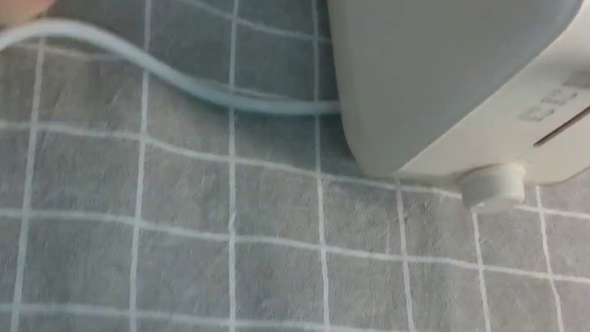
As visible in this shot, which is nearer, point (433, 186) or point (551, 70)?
point (551, 70)

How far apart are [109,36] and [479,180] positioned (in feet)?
0.621

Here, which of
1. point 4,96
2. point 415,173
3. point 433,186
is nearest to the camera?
point 4,96

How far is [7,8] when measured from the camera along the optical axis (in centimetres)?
30.1

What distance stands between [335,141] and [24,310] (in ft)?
0.623

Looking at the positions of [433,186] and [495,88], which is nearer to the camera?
[495,88]

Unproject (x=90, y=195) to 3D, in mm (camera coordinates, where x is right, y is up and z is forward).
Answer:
(-91, -13, 337)

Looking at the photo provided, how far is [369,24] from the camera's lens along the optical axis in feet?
1.227

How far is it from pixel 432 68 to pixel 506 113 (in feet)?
0.118

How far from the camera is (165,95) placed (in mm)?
376

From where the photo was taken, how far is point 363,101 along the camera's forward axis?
37.5 centimetres

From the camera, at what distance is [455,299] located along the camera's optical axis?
0.422m

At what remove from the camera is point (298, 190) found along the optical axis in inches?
15.61

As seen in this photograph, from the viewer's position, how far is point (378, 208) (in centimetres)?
42.0

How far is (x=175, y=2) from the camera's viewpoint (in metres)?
0.400

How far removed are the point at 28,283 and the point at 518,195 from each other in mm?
232

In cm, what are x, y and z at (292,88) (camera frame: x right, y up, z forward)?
(-0.2, 4.1, 41.4)

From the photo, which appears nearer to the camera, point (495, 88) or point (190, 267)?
point (495, 88)

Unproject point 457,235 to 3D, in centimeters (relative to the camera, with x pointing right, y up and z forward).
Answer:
(9.1, -4.0, 44.2)

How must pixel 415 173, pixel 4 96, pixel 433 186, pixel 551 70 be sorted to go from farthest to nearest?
pixel 433 186 → pixel 415 173 → pixel 4 96 → pixel 551 70

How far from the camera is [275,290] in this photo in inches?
14.44

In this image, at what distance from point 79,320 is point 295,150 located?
14.8 centimetres

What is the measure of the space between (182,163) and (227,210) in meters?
0.032
